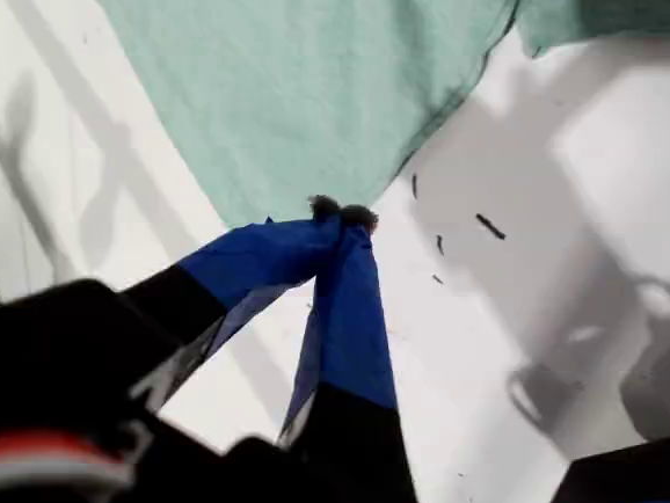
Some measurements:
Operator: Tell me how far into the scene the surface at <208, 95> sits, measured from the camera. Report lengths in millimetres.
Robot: 319 mm
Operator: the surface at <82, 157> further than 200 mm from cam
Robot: yep
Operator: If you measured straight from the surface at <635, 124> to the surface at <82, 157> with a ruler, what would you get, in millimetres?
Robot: 353 mm
